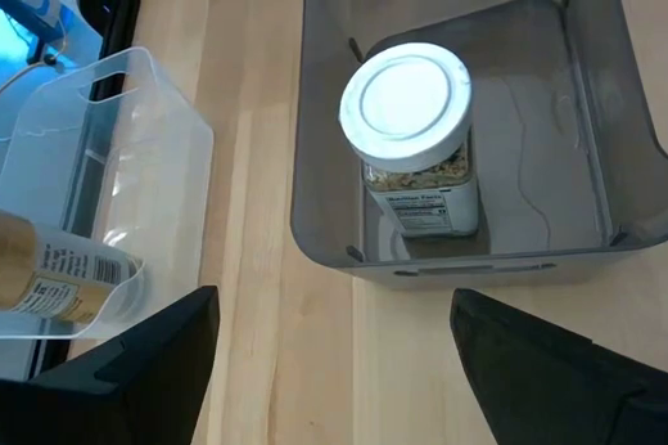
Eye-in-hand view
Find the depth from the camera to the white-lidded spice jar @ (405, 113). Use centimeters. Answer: 14.2 cm
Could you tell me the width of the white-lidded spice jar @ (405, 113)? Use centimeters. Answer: 4.1 cm
